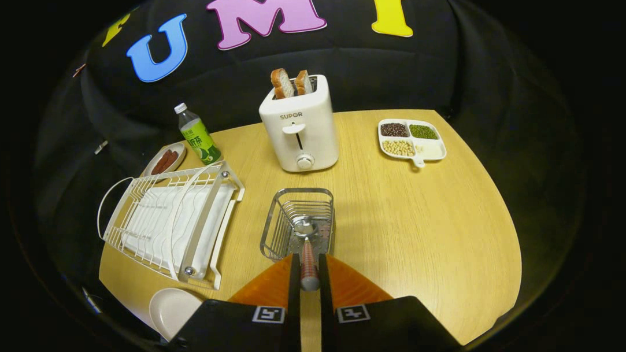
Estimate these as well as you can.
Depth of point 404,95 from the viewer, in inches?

22.9in.

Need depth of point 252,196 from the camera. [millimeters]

362mm, roughly.

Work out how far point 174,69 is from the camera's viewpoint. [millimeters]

Close to 440mm.

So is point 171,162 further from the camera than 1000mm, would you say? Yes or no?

No.

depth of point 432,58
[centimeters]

Its depth is about 44.7cm.

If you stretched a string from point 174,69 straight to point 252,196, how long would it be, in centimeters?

Somewhere around 64.3cm.

